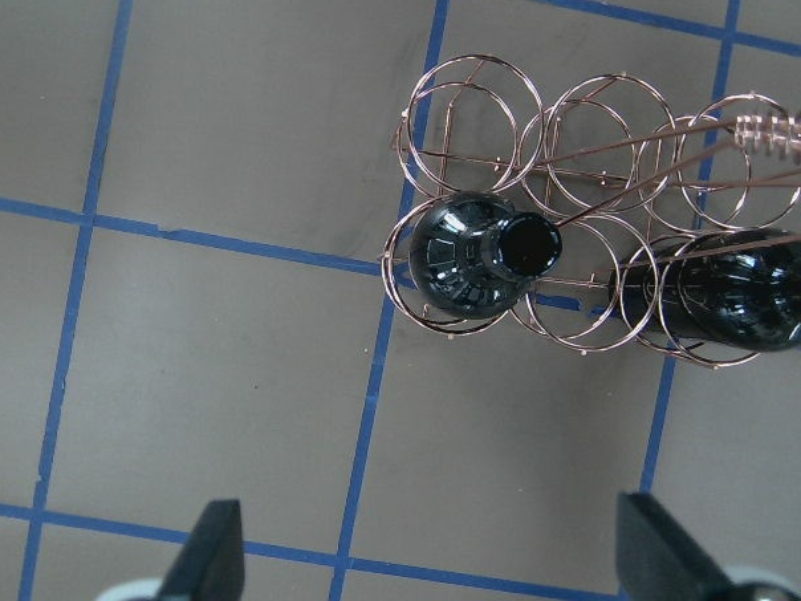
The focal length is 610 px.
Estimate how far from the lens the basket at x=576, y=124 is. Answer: approximately 49.4 centimeters
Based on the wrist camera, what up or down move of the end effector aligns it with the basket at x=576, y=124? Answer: 15.4 centimeters up
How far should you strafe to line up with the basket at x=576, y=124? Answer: 14.5 centimeters to the right
